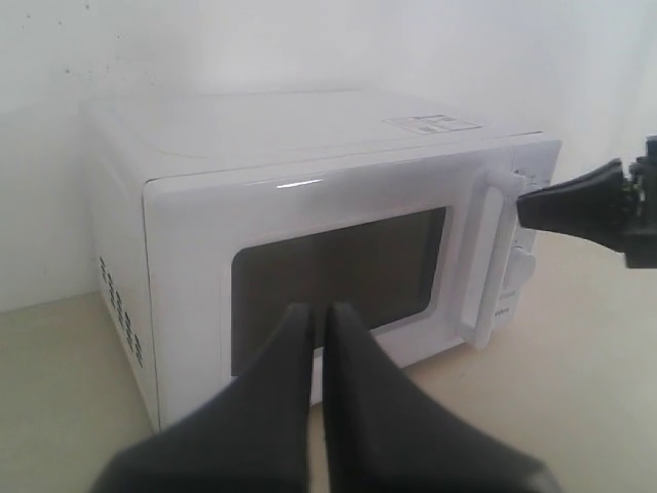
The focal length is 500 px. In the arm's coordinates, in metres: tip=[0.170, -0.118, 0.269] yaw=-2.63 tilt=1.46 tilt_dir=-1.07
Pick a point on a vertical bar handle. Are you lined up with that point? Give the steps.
Vertical bar handle: pixel (481, 258)
Spot straight below the gripper: below the image
Gap right in the image ≈ 0.166 m
Gap up in the image ≈ 0.348 m
Image right, in the arm's axes = (cos(yaw), sin(yaw)) = (cos(-2.63), sin(-2.63)) = (-0.872, -0.490)
Image up, in the arm's axes = (-sin(yaw), cos(yaw)) = (0.490, -0.872)
Move = gap right * image right + gap up * image up = 0.166 * (-0.872, -0.490) + 0.348 * (0.490, -0.872) = (0.026, -0.385) m
New position = tip + move = (0.170, -0.118) + (0.026, -0.385) = (0.196, -0.503) m
Distance to move = sqrt(0.026^2 + (-0.385)^2) = 0.386 m
Lined up (within 0.02 m)? 0.386 >= 0.02, so no
